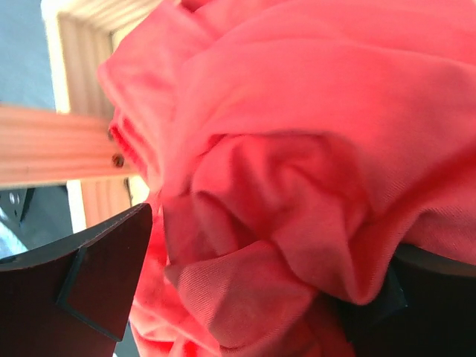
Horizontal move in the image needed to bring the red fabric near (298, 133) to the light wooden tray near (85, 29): left.
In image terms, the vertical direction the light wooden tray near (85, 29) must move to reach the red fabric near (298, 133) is down.
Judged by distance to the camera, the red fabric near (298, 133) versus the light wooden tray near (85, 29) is closer.
